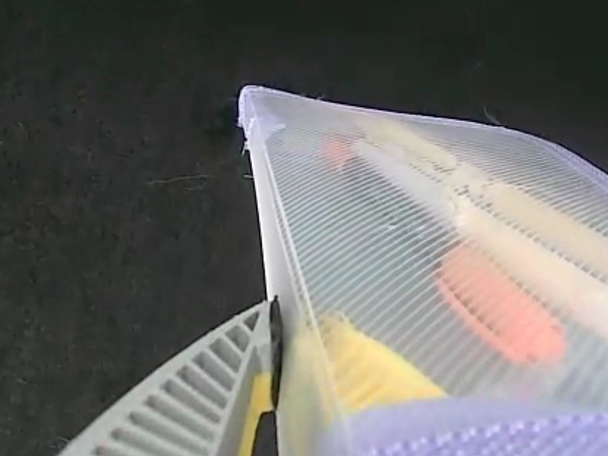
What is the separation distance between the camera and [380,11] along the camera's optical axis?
0.303m

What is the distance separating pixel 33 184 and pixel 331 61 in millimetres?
139

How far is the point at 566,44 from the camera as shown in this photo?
0.303 meters

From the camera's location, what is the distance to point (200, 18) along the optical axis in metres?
0.301

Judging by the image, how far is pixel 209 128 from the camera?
298 millimetres

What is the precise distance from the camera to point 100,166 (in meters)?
0.296

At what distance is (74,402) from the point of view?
11.37 inches

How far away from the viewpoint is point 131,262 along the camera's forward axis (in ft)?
0.963

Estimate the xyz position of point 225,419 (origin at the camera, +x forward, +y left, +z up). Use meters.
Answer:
(0.107, 0.012, -0.030)

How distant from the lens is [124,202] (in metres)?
0.295

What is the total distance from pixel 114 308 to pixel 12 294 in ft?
0.136

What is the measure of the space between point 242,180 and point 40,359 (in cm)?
11.2

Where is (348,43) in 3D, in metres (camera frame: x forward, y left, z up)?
(0.301, -0.020, 0.084)

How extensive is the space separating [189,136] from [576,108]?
17.8cm

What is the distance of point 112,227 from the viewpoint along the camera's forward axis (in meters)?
0.294

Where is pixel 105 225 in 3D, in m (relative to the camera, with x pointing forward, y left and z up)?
(0.294, 0.084, 0.001)

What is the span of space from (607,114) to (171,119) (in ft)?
0.657

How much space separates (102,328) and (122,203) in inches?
2.11
